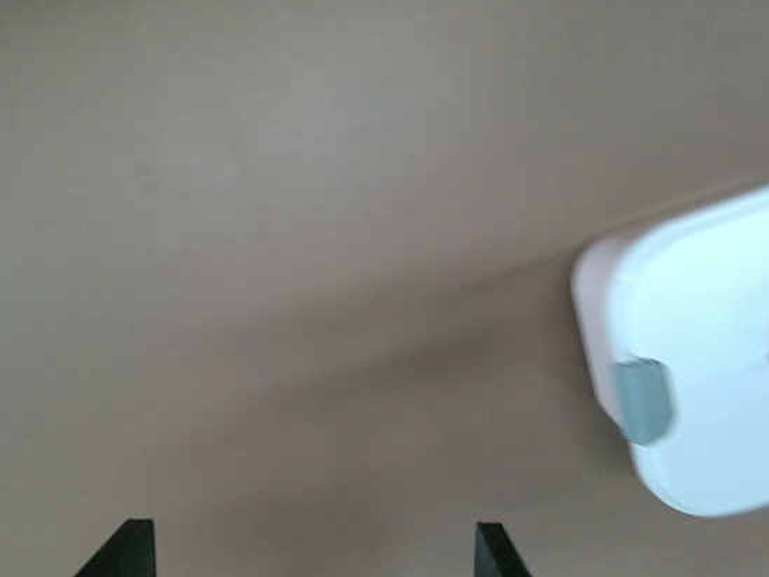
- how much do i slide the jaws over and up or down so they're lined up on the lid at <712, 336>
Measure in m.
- Needs 0.275 m to the right and 0.035 m up to point at the lid at <712, 336>.
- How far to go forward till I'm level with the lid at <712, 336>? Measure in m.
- About 0.236 m.
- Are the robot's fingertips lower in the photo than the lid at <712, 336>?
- Yes.
